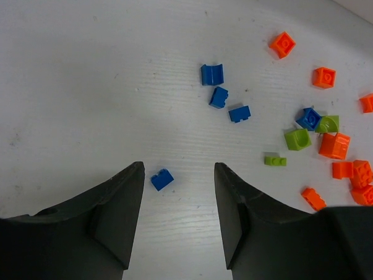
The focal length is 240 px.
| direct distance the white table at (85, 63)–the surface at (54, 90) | 1.2 inches |
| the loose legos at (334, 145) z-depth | 8.5 inches |
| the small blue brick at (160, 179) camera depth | 7.4 inches |
